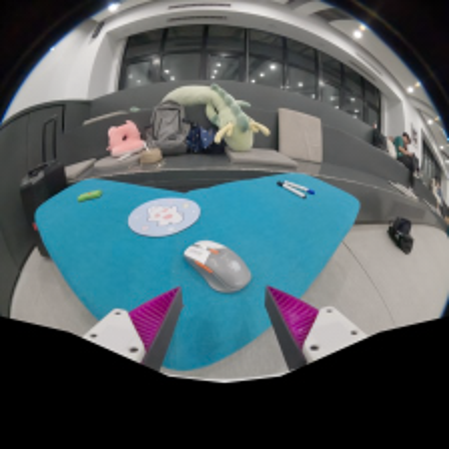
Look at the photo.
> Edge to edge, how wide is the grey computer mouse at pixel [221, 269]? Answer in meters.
0.059 m or so.
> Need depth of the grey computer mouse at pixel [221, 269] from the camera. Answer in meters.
I'd say 0.262 m.
